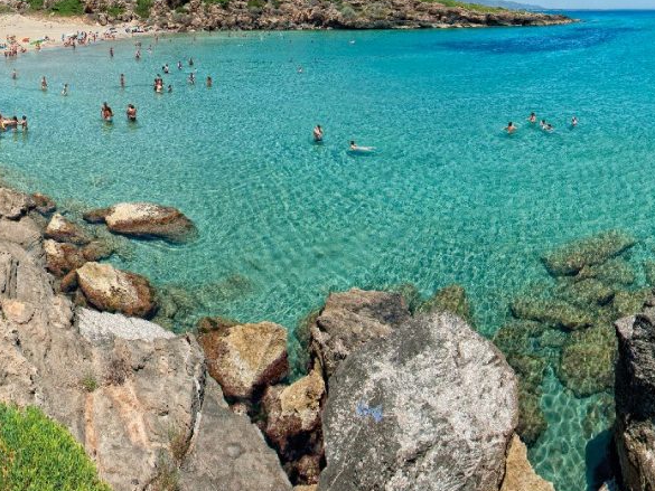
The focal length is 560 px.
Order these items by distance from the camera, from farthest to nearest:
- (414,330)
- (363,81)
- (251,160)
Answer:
(363,81), (251,160), (414,330)

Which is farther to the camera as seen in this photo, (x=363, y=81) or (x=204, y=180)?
(x=363, y=81)

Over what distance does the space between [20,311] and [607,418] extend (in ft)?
43.9

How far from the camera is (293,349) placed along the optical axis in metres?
16.5

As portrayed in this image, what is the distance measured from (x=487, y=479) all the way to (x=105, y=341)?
27.0 ft

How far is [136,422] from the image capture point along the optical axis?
9.45 meters

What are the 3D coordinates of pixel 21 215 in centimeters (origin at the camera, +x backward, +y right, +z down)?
(-2154, -1217, -121)

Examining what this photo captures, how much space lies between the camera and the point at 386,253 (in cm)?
2139

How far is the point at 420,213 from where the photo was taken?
25.0 meters

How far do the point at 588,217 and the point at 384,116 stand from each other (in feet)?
69.8

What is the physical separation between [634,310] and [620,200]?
1033cm

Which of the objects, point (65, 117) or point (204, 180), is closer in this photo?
point (204, 180)

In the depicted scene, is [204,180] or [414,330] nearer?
[414,330]

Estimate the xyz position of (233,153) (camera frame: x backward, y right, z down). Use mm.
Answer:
(-33048, -5656, -5486)

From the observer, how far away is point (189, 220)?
23.5 meters

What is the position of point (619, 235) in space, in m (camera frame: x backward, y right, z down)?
(-22.65, 11.23, -0.42)

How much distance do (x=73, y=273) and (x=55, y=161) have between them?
16260mm

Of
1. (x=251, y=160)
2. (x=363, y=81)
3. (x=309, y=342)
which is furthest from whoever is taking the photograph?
(x=363, y=81)

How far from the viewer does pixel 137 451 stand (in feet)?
28.9

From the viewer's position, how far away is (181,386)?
10724 millimetres

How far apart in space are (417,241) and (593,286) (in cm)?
633

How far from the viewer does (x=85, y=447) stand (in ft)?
27.5

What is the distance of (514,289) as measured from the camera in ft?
63.0
